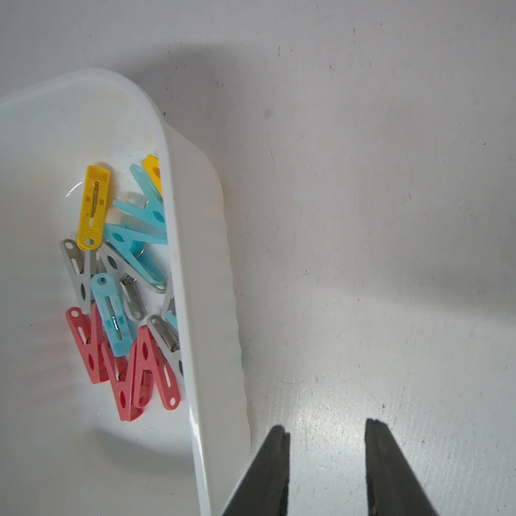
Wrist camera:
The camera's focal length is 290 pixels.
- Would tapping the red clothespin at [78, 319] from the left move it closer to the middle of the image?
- yes
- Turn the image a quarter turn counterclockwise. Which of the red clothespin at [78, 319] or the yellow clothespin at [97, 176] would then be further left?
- the yellow clothespin
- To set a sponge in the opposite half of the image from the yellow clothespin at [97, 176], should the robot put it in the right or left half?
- right
